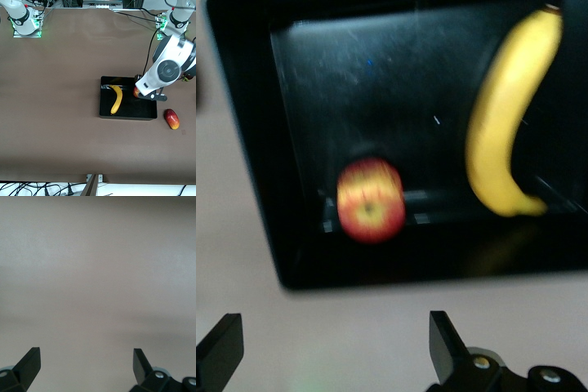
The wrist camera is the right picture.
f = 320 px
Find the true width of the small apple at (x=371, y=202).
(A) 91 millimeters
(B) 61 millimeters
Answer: (B) 61 millimeters
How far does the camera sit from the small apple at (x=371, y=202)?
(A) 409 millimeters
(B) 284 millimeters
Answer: (B) 284 millimeters
